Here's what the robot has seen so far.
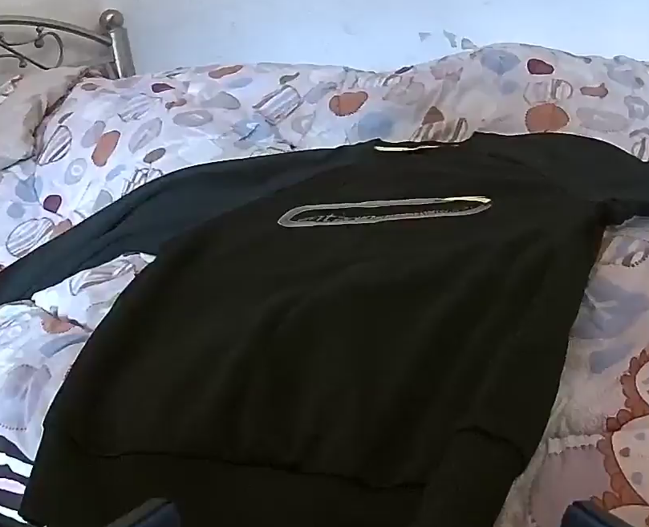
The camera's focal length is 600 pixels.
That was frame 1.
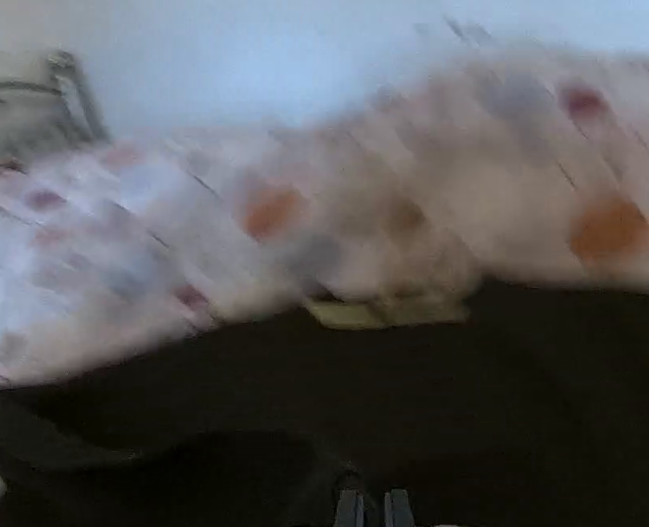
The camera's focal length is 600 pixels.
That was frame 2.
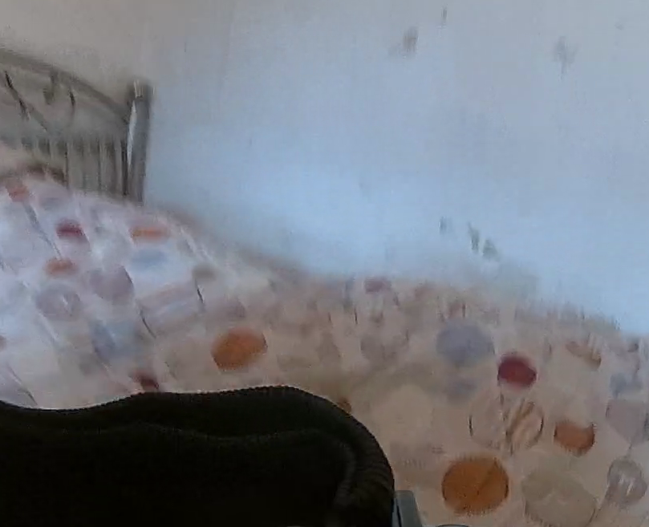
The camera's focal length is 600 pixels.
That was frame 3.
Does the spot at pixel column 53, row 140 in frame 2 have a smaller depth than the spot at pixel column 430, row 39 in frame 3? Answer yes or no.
No.
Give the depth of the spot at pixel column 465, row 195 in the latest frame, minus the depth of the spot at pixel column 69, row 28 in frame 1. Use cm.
-37.2 cm.
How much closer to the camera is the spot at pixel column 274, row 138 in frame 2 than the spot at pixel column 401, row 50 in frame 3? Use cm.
81.4 cm.
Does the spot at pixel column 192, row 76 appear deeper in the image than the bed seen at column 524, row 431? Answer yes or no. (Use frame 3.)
Yes.
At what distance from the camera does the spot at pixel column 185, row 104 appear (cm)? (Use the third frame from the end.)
Approx. 93.5 cm.
